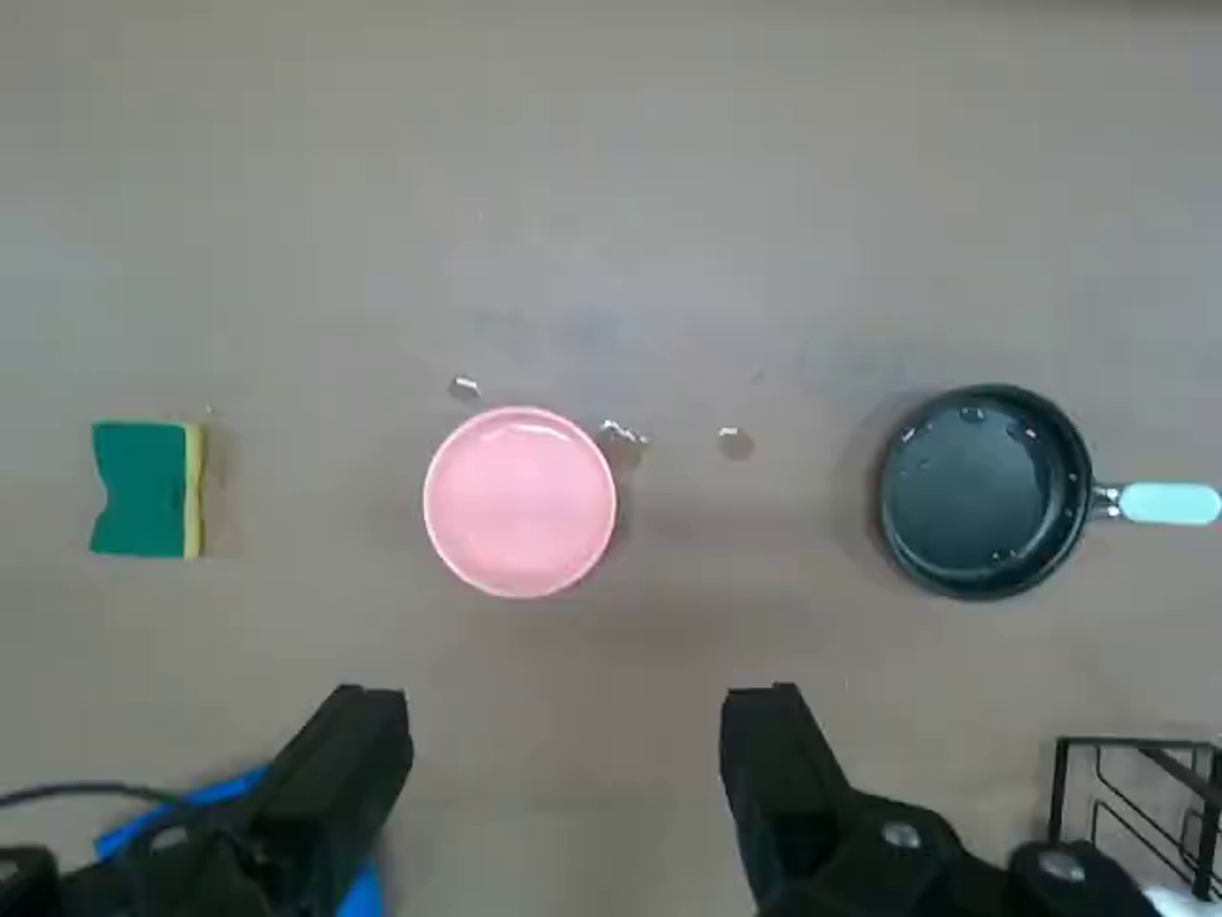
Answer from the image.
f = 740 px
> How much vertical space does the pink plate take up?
4.7 cm.
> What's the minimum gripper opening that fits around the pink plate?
13.4 cm.
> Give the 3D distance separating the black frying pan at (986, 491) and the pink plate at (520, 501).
35.9 cm.
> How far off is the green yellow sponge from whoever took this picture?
54.5 cm.
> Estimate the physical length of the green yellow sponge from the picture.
10.1 cm.
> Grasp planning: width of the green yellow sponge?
6.9 cm.
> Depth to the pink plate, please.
55.0 cm.
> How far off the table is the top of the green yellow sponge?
2.3 cm.
